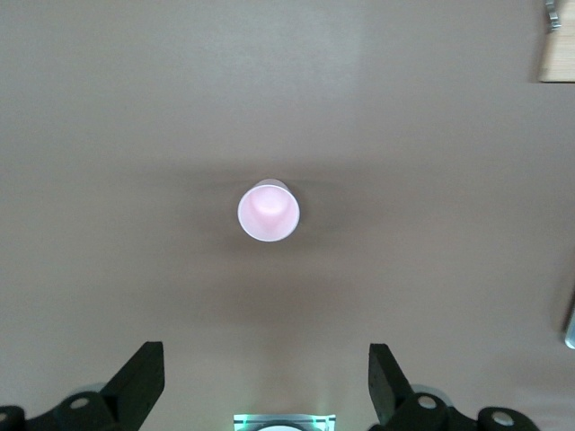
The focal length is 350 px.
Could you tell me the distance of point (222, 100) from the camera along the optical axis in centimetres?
46.8

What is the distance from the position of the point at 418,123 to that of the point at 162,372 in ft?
1.50

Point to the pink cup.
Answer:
(269, 211)

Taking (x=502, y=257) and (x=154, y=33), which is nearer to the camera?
(x=154, y=33)

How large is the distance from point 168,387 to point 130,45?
0.56 m

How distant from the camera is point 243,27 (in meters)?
0.44

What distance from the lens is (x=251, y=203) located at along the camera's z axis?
0.49m

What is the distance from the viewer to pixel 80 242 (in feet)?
1.73

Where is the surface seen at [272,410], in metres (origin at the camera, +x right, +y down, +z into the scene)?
(-0.033, 0.359, 0.648)

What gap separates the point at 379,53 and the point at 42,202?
51.9 cm

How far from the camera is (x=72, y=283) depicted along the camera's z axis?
548 mm

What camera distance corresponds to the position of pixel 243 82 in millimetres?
462

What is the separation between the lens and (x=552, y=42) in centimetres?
45.1

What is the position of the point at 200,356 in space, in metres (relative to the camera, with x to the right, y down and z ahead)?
(-0.155, 0.239, 0.602)

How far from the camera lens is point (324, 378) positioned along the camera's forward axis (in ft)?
2.06

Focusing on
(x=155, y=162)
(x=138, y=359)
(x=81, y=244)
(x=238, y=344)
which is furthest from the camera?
(x=238, y=344)

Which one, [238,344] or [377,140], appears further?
[238,344]

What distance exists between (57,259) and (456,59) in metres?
0.65
